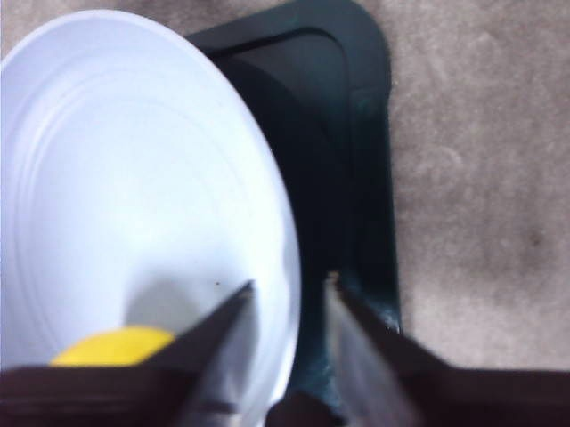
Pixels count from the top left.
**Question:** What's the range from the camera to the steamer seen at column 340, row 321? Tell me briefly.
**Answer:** This photo doesn't show any steamer.

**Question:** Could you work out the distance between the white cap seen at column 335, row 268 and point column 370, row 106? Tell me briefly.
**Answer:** I don't see any white cap in this image.

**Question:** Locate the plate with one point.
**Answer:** column 134, row 177

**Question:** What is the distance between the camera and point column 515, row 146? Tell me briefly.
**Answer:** Point column 515, row 146 lies at roughly 12.1cm from the camera.

